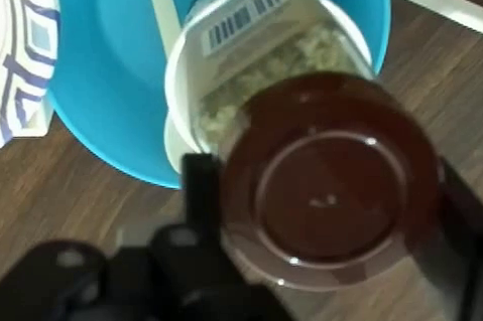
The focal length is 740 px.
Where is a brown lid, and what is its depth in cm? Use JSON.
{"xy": [329, 181], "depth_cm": 14.4}
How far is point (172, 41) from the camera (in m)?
0.407
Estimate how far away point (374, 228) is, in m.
0.148
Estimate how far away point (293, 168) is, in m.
0.143
